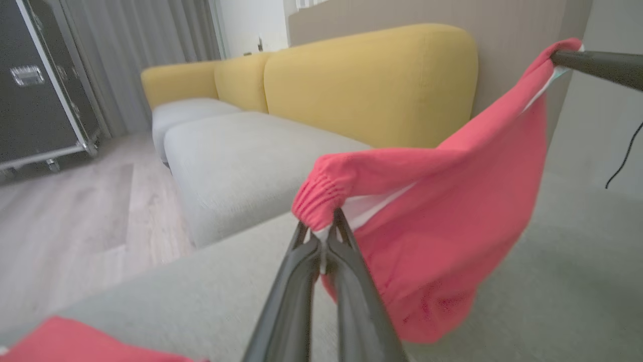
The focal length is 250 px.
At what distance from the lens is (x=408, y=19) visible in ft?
3.082

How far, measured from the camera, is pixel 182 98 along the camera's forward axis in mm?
2276

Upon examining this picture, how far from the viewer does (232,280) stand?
0.284 m

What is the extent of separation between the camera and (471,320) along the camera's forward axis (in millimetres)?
223

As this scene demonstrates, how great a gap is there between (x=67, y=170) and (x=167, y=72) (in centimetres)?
112.6

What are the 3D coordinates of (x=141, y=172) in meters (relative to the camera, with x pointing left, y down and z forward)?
(1.227, -0.137, 1.646)

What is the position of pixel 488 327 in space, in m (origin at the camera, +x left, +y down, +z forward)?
(-0.152, 0.123, 0.218)

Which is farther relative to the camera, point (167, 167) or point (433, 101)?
point (167, 167)

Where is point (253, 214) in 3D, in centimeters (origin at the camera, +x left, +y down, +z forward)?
(14.8, 4.9, 53.4)

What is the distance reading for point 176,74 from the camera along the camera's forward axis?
7.149 ft

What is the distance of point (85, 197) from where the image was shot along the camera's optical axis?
1373mm

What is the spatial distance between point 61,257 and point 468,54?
1.622m

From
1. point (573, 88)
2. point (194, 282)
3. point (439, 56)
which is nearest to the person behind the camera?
point (194, 282)

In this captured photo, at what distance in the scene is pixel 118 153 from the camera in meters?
2.063

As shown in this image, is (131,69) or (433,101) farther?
(131,69)

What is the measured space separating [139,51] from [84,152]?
124.2cm

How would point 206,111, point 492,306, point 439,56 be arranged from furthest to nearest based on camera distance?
point 206,111, point 439,56, point 492,306

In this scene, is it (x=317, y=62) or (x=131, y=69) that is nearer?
(x=317, y=62)

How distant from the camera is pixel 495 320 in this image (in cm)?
22.3

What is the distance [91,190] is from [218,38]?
2309 mm

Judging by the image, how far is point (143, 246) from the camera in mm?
952

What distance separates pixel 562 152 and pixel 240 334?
116.4 centimetres

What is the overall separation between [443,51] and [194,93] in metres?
2.309
